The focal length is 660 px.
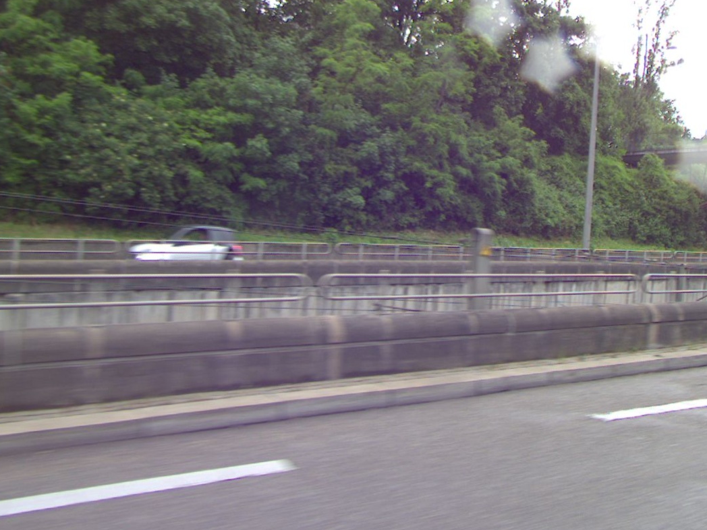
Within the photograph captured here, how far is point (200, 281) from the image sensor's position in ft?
50.0

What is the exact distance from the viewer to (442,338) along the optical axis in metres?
7.39

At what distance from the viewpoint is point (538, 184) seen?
35.2 meters

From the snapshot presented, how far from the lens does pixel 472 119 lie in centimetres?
3714

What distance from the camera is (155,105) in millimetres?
24111

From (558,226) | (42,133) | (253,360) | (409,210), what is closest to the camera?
(253,360)

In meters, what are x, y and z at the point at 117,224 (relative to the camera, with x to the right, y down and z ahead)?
(-8.28, -1.40, 23.93)

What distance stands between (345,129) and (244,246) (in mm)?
12532

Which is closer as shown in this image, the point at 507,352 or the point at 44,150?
the point at 507,352

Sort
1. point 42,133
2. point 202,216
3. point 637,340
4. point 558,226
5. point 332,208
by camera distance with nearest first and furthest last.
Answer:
1. point 637,340
2. point 42,133
3. point 202,216
4. point 332,208
5. point 558,226

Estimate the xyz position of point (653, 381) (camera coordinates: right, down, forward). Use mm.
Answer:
(3510, 1311, 7578)

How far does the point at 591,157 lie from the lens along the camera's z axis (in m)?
42.5

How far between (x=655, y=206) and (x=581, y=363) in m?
37.3

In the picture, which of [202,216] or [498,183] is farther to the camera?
[498,183]

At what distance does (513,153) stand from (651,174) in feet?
42.2

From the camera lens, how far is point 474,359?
7.58 metres

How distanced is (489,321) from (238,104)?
21.1 m

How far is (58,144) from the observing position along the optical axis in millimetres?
22881

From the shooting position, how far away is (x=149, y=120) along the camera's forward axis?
23857 mm

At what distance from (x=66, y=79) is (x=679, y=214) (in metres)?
36.0

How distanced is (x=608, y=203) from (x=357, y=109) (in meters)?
18.8

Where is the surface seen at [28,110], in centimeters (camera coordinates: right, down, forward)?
(-1054, -487, 2228)
